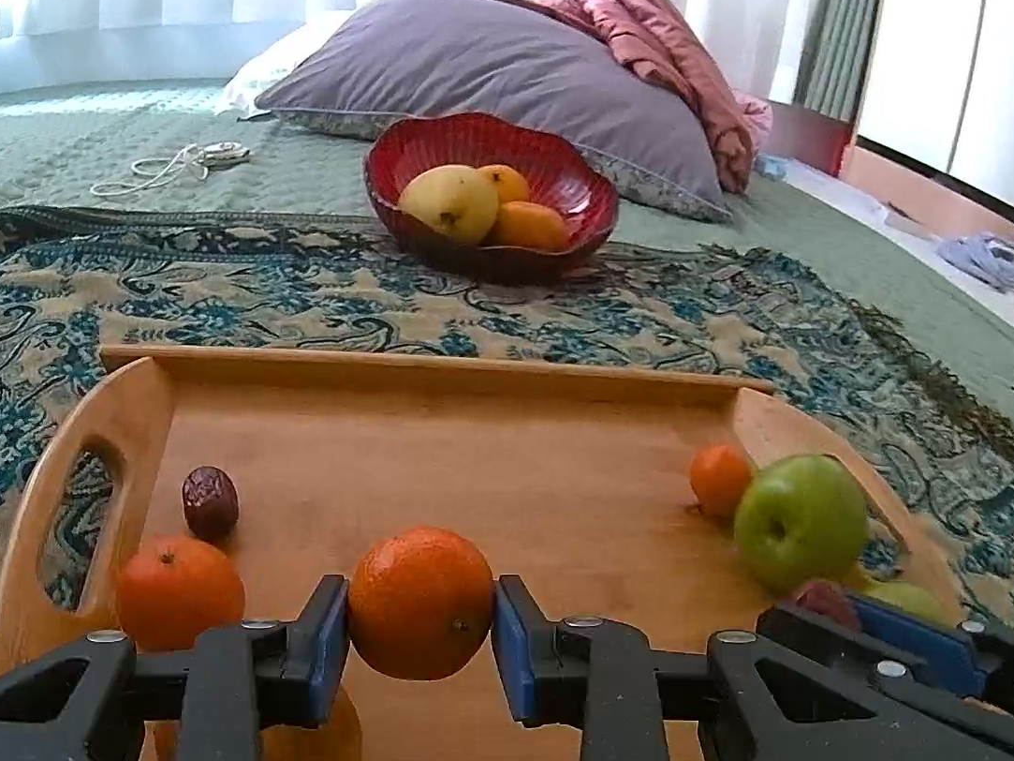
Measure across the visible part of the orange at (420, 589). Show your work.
True span: about 3.2 cm
Edges: (420, 527), (420, 679)
Span in the image = 679 - 527 = 152 px
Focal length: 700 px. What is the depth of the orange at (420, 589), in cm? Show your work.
Distance from the camera = focal length * true span / span in the image = 700 * 3.2 / 152 = 14.7 cm
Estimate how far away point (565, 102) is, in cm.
86.6
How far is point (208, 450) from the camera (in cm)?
29.7
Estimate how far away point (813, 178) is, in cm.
138.2
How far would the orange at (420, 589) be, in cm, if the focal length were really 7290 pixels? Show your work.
Distance from the camera = focal length * true span / span in the image = 7290 * 3.2 / 152 = 153.5 cm
